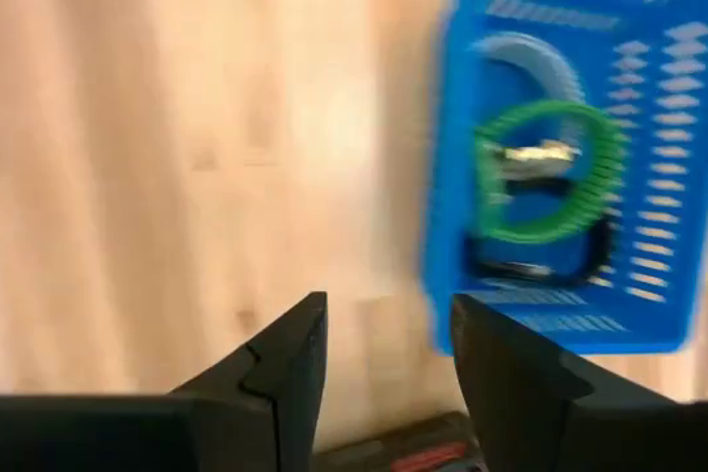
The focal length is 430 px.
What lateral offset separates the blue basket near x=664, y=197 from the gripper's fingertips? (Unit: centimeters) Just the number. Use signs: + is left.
-12.4
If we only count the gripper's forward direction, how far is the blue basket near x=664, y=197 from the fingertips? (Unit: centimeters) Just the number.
8.0
